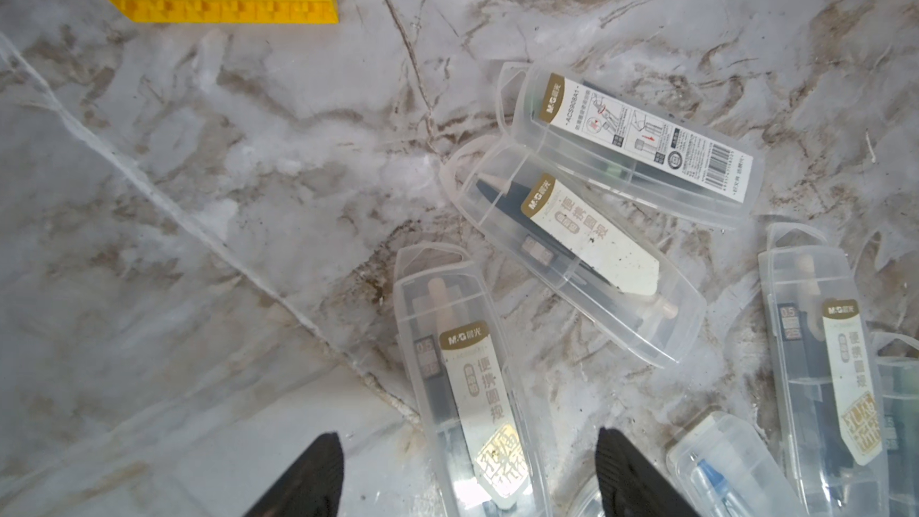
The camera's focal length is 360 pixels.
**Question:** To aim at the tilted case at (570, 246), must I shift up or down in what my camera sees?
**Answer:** up

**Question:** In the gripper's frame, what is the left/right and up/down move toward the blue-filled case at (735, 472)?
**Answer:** 13.2 cm to the right, 8.8 cm down

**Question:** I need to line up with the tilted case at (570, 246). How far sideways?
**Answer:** 4.6 cm to the right

